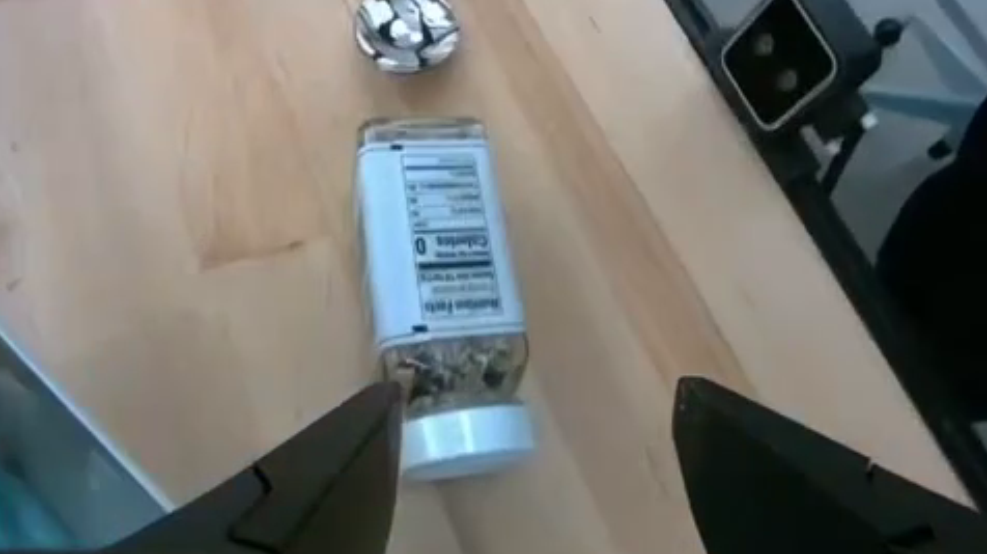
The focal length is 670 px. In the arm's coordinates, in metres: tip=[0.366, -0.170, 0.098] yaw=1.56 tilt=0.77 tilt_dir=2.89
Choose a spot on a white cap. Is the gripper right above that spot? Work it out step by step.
White cap: pixel (463, 436)
Spot straight below the gripper: (456, 465)
Offset right in the picture ≈ 0.001 m
Offset up in the picture ≈ 0.007 m
Picture right, in the arm's axes = (cos(yaw), sin(yaw)) = (cos(1.56), sin(1.56)) = (0.011, 1.000)
Picture up, in the arm's axes = (-sin(yaw), cos(yaw)) = (-1.000, 0.011)
Move = offset right · picture right + offset up · picture up = 0.001 · (0.011, 1.000) + 0.007 · (-1.000, 0.011) = (-0.007, 0.001) m
New position = tip + move = (0.366, -0.170) + (-0.007, 0.001) = (0.359, -0.169) m
Distance to move = √((-0.007)² + 0.001²) = 0.007 m
Lined up (within 0.02 m)? 0.007 < 0.02, so yes
